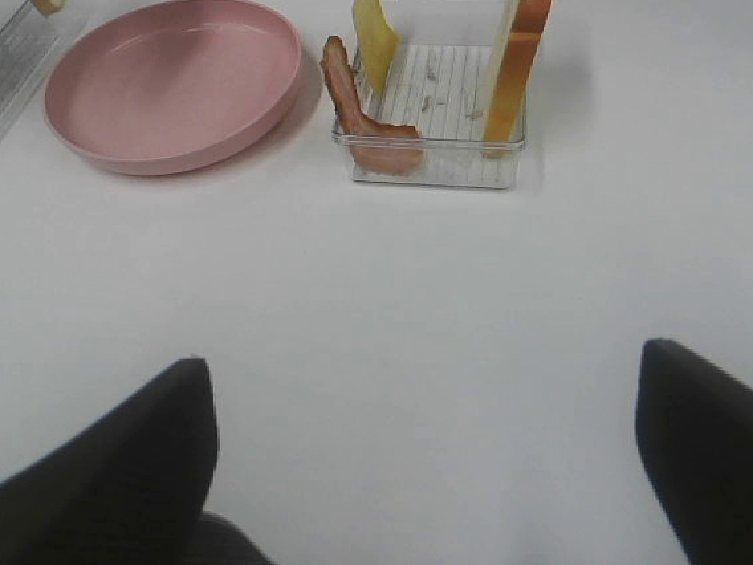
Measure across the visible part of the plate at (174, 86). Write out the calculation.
Actual size: about 19.9 cm
Opposite edges: (45, 112), (300, 61)
Size in the image = sqrt((300 - 45)^2 + (112 - 61)^2) = 260 px
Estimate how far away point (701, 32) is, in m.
0.585
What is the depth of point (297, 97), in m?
0.558
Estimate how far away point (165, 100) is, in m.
0.551
